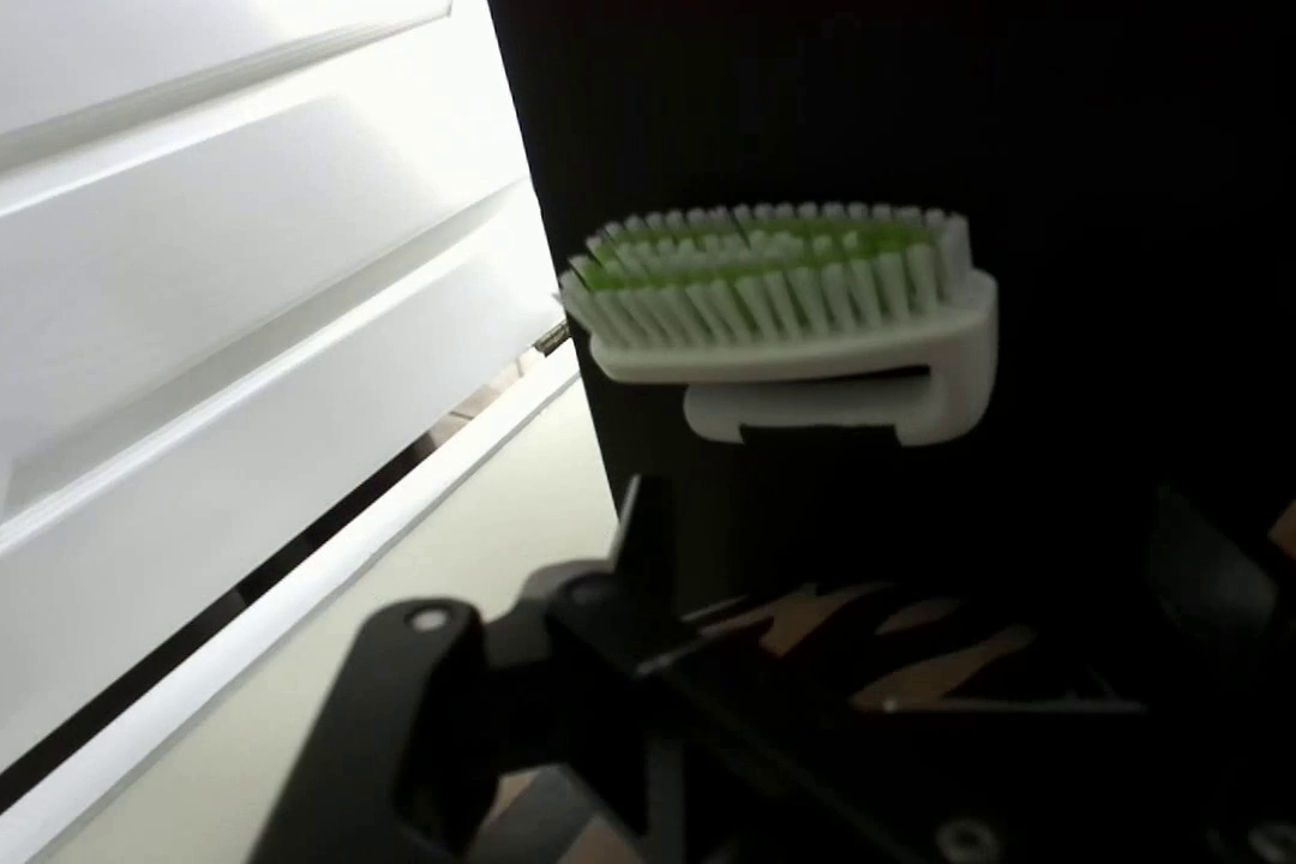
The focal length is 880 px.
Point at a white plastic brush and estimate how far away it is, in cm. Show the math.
Position in the image: (793, 323)
Edge pixels: (570, 316), (997, 328)
Size in the image = √((997 − 570)² + (328 − 316)²) = 427 px
True size ≈ 10.3 cm
Distance = focal length × true size ÷ size in the image = 880 × 10.3 ÷ 427 = 21.2 cm
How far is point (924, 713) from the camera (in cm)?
9.9
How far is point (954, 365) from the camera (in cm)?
19.6
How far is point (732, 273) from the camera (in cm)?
19.8
